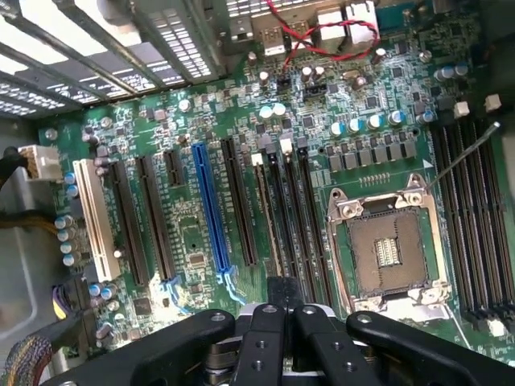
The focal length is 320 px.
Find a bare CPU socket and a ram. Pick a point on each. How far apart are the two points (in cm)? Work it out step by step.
Bare CPU socket: at (386, 250), depth ≈ 22.2 cm
Ram: at (267, 221), depth ≈ 22.3 cm
Offset across the image ≈ 8.6 cm
Depth offset = 22.3 − 22.2 = 0.1 cm
Total distance = √(offset across the image² + depth offset²) = √(8.6² + 0.1²) = 8.6 cm
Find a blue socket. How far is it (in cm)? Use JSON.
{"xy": [211, 209], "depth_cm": 21.8}
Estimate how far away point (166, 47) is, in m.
0.16
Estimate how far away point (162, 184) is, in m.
0.23
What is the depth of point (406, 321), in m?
0.22
